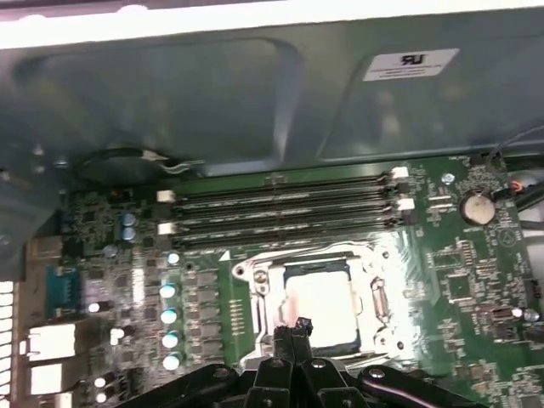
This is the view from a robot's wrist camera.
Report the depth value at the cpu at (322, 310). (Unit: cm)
~20.5 cm

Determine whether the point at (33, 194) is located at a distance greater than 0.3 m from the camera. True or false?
false

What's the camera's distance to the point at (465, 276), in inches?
~8.6 in

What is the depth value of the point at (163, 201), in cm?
~20.6 cm

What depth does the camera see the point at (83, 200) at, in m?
~0.223 m

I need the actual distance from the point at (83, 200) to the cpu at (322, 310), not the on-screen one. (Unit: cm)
~17.1 cm

